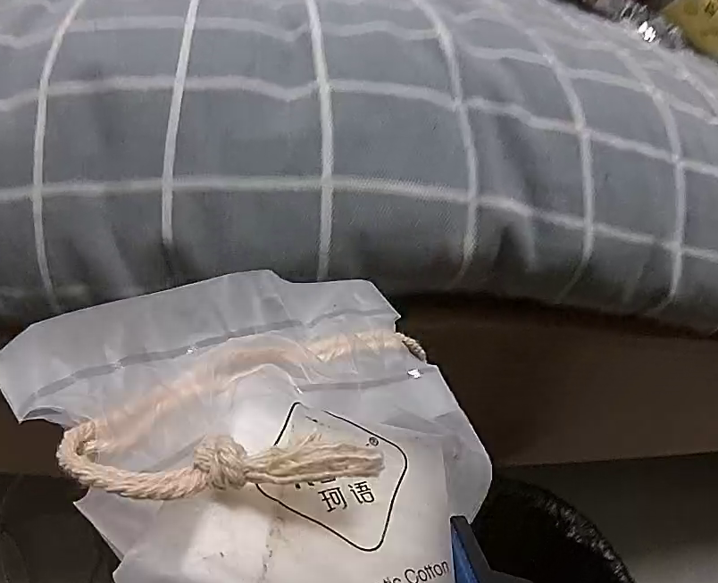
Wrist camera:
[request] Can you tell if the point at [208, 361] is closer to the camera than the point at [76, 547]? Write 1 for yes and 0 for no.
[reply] 1
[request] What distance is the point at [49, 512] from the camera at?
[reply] 52.8 cm
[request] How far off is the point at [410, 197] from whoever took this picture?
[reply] 17.5 cm
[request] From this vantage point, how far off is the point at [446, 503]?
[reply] 10.3 cm
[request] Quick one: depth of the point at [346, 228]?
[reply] 17.2 cm
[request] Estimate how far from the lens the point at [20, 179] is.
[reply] 15.6 cm
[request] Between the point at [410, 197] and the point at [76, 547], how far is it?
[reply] 56.3 cm
